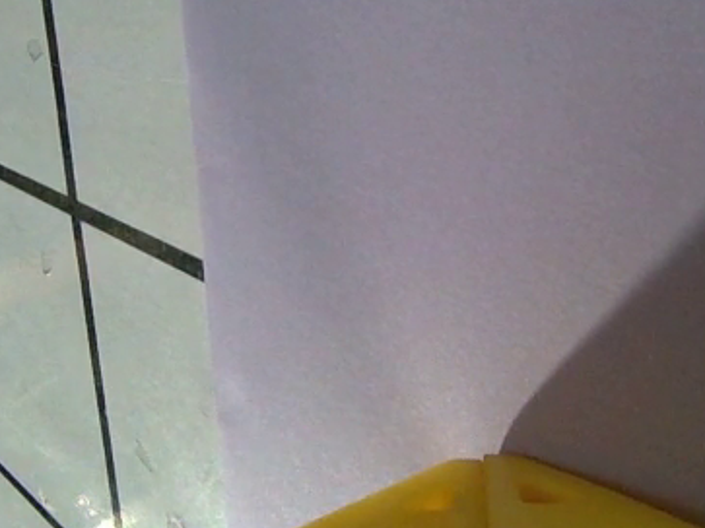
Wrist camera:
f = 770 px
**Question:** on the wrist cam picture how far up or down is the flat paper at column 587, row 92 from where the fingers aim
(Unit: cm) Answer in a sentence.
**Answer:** The gripper-frame vertical offset from the gripper line to the flat paper comes out to 5.0 centimeters up.

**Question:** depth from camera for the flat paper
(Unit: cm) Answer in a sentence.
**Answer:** In this image, the depth of the flat paper is roughly 7.3 centimeters.

